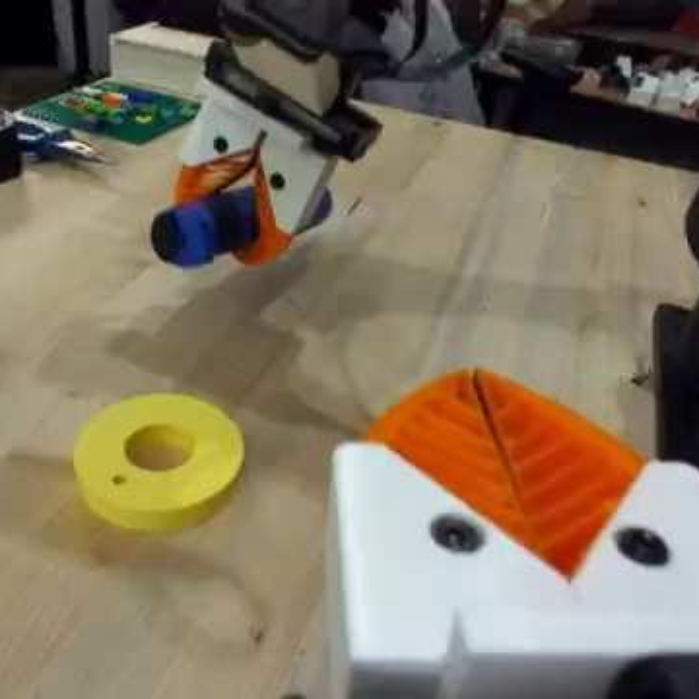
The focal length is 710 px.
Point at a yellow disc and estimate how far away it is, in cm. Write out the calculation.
Location: (158, 449)
Edge pixels: (74, 462), (241, 462)
Apparent size = 241 − 74 = 167 px
Actual size ≈ 8.5 cm
Depth = focal length × actual size ÷ apparent size = 710 × 8.5 ÷ 167 = 36.1 cm
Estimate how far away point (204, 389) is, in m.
0.443
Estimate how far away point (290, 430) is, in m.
0.421
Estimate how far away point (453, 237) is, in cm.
65.9
